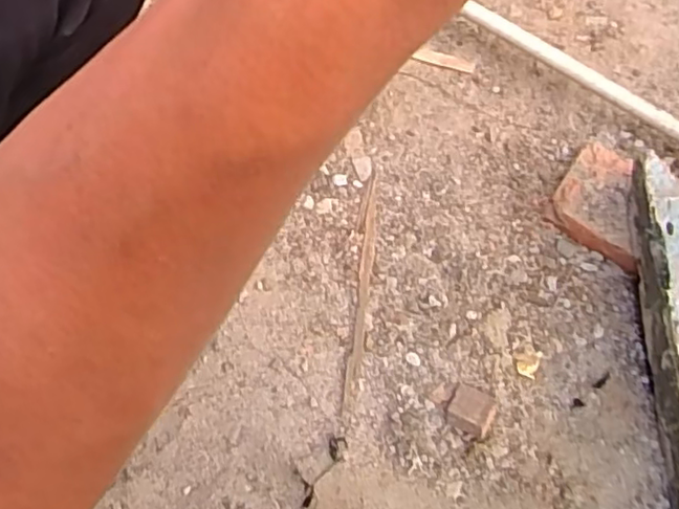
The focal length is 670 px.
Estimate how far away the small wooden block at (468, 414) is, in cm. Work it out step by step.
Opposite edges: (450, 399), (493, 421)
Actual size ~ 3.9 cm
Size in pixels = sqrt((493 - 450)**2 + (421 - 399)**2) = 48 px
Distance from the camera = focal length * actual size / size in pixels = 670 * 3.9 / 48 = 54.4 cm
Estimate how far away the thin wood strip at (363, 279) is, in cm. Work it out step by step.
Opposite edges: (373, 173), (349, 409)
Actual size ~ 20.7 cm
Size in pixels = sqrt((373 - 349)**2 + (409 - 173)**2) = 237 px
Distance from the camera = focal length * actual size / size in pixels = 670 * 20.7 / 237 = 58.5 cm
